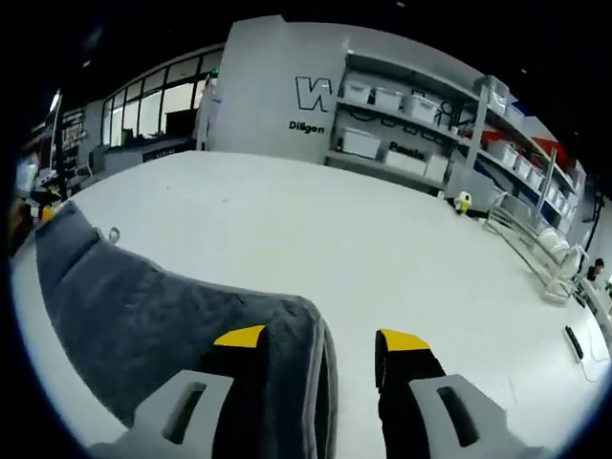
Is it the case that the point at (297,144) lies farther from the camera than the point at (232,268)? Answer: yes
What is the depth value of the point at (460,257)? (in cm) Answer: 35
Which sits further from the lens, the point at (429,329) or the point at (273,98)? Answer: point at (273,98)
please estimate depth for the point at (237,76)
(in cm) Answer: 187
